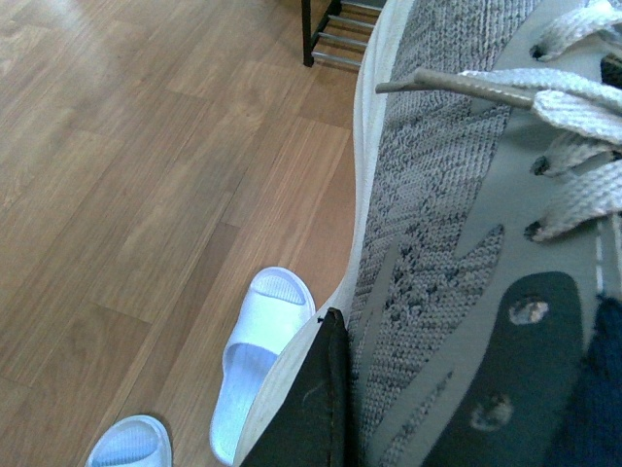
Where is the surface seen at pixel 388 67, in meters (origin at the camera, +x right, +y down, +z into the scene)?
(0.024, -0.053, 0.120)

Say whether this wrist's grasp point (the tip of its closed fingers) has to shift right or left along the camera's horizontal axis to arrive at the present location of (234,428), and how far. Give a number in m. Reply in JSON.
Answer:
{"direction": "left", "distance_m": 0.096}

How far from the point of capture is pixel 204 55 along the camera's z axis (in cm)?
78.2

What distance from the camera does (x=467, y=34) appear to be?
95 millimetres

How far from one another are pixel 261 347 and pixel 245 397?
0.06 metres

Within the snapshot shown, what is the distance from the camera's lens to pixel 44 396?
0.48 meters

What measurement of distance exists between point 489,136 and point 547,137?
10 millimetres

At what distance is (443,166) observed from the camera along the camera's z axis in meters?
0.08

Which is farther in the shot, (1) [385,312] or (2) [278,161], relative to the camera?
(2) [278,161]

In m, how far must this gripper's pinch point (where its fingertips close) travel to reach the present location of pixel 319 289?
0.44

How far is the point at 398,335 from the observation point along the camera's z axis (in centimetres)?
7.2

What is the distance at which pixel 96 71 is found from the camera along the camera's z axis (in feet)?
2.54

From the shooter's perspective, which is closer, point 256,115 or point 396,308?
point 396,308

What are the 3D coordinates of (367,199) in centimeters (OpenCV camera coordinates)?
(1.5, -1.0, 10.1)

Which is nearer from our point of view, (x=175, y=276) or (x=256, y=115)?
(x=175, y=276)

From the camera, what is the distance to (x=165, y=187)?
62.8 cm

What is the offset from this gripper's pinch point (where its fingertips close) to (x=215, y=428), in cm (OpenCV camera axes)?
(-11.9, 19.7, 34.3)

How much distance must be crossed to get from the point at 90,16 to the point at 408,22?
1.01 meters

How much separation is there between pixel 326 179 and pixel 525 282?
572 millimetres

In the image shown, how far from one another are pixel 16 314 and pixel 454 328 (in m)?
0.65

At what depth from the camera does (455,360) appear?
0.06 m

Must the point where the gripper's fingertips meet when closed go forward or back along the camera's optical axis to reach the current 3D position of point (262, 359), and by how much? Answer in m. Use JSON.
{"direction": "forward", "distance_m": 0.374}

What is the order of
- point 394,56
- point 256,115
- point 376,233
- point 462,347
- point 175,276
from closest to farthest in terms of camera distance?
point 462,347 → point 376,233 → point 394,56 → point 175,276 → point 256,115

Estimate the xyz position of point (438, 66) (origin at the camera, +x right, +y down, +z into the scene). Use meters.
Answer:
(0.033, -0.045, 0.100)

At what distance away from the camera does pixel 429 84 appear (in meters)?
0.08

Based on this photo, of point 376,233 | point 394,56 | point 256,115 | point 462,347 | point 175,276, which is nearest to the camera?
point 462,347

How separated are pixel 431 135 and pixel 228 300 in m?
0.48
